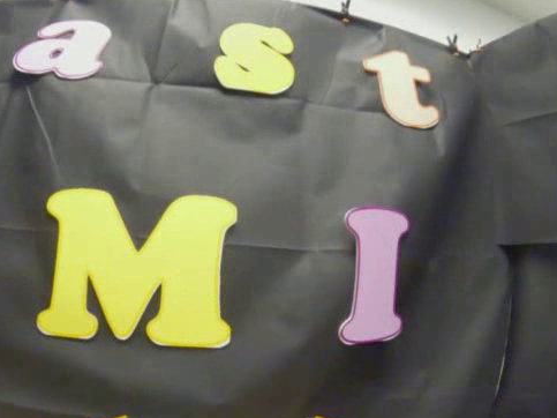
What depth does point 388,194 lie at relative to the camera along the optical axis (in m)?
0.855

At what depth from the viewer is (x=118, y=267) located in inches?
24.10

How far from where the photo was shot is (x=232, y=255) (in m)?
0.686

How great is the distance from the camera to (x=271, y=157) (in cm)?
81.6

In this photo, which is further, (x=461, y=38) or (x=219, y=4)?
(x=461, y=38)

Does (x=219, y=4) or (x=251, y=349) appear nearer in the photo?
(x=251, y=349)

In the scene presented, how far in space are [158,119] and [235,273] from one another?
1.347ft

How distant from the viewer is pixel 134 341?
57.1cm

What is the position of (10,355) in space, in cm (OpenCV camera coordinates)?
(-47.7, 28.8, 48.9)

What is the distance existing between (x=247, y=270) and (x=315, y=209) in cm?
21.6

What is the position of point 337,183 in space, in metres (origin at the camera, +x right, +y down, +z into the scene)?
(0.136, -0.069, 0.846)

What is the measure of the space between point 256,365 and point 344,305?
216 mm

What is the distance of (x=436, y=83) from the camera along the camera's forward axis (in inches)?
45.80

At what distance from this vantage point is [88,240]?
61.3 centimetres

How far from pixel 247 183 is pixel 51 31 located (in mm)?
718

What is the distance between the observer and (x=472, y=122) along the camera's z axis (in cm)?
113.4

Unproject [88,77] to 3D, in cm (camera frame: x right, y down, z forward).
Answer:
(-42.1, -36.4, 73.4)

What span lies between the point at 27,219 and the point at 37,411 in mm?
418

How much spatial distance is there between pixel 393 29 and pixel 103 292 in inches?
54.63

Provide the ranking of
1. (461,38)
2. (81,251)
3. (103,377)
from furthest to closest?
(461,38) > (81,251) > (103,377)

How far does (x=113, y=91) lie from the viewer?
29.36 inches

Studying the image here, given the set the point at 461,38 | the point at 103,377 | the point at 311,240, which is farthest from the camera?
the point at 461,38

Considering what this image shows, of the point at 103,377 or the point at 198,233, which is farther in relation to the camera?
the point at 198,233
